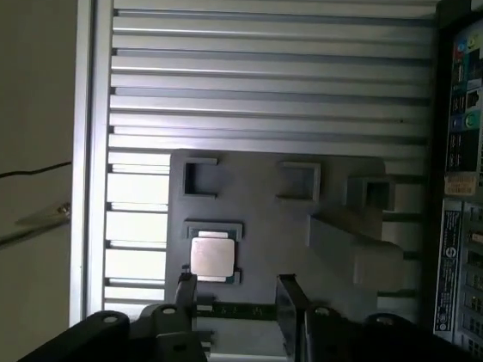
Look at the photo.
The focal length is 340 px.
true width of the cpu at (212, 258) (millimeters) = 43
point-to-point distance the cpu at (212, 258)–the grey fixture plate at (279, 232) (millimeters) = 73
